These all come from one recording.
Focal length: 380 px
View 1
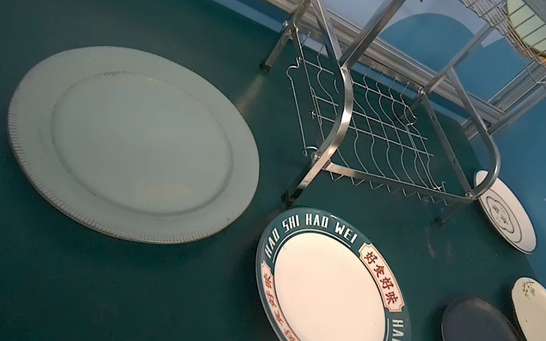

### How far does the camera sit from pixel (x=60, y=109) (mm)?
377

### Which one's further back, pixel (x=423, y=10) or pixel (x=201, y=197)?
pixel (x=423, y=10)

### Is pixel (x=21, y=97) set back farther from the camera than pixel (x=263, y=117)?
no

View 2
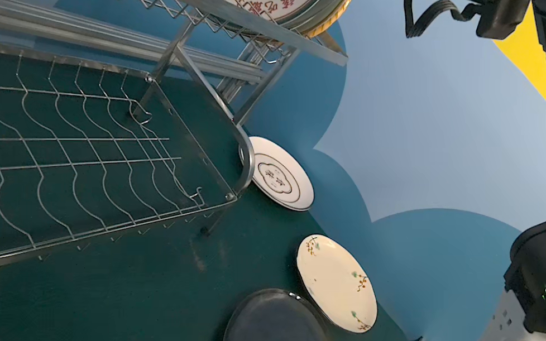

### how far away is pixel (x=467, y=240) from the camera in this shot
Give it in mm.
712

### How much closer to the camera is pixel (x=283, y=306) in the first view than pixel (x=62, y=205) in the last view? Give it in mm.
116

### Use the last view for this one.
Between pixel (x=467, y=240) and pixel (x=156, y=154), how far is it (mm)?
597

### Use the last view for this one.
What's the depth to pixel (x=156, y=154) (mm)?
628

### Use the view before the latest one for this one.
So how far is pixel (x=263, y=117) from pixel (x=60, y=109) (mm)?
228

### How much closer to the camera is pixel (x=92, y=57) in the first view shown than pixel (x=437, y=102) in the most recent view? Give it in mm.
302

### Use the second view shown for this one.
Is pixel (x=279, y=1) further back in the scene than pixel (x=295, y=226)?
no

